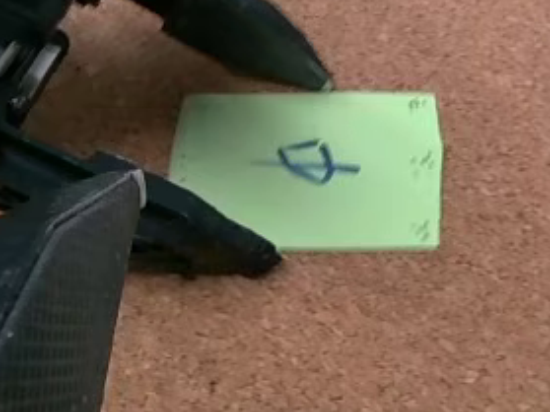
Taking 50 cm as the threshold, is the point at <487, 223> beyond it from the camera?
no

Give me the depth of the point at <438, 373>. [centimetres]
I'd estimate 18.3 cm.

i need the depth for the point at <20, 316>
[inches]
Estimated at 2.8 in.

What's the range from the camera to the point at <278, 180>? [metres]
That's 0.214 m.

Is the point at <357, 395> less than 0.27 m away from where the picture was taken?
yes

